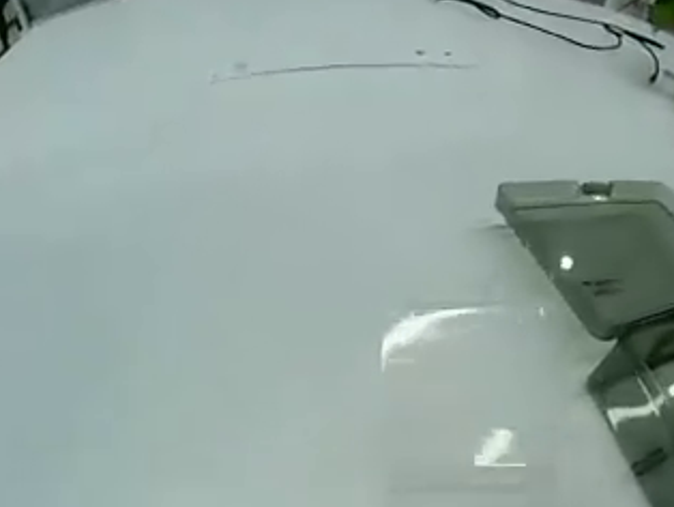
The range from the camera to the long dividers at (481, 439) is 0.182 m.
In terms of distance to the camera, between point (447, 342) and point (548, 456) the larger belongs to point (447, 342).
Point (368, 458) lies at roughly 0.178 m from the camera.
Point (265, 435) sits 0.186 m from the camera.
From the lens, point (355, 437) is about 0.185 m away.
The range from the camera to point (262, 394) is 0.199 m.
